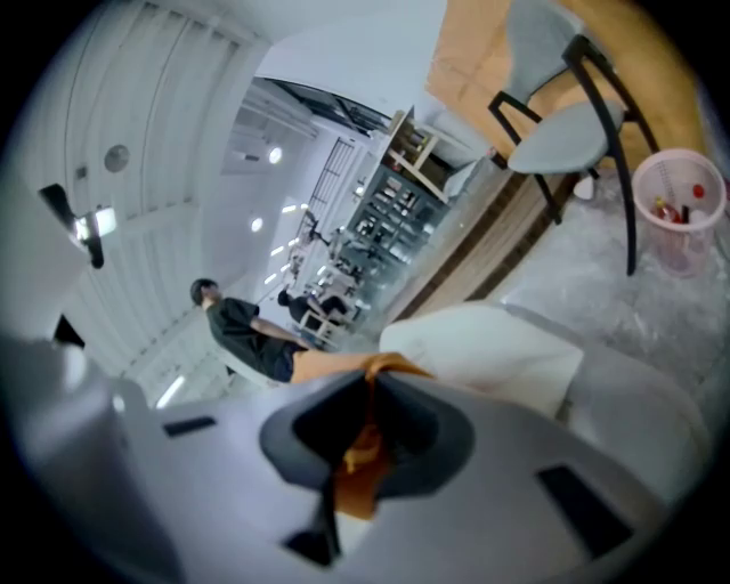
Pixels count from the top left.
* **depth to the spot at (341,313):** 9ft
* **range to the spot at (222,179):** 14ft
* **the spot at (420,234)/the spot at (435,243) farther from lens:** the spot at (420,234)
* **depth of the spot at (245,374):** 11ft
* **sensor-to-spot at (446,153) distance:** 5ft
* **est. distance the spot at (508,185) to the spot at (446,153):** 4ft
